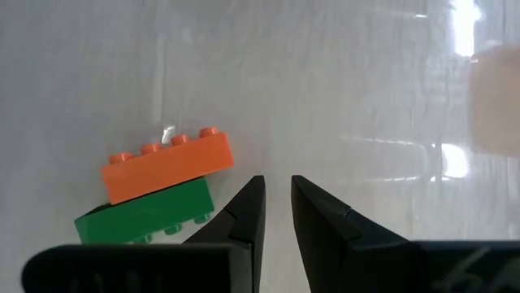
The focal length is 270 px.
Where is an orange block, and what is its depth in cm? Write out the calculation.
Pixel: (166, 166)
Opposite edges: (104, 182), (230, 143)
Span in the image = √((230 − 104)² + (182 − 143)²) = 132 px
Physical span ≈ 6.6 cm
Distance from the camera = focal length × physical span / span in the image = 270 × 6.6 / 132 = 13.5 cm
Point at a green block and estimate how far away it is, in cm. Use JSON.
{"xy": [147, 215], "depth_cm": 13.3}
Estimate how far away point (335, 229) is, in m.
0.06
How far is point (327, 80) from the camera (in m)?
0.20
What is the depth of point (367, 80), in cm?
20.6
